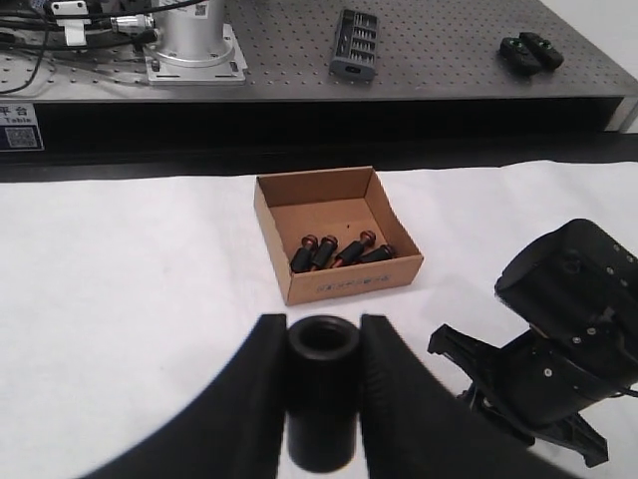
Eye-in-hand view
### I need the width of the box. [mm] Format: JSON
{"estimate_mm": 157}

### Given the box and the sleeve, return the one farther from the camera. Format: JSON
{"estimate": "box"}

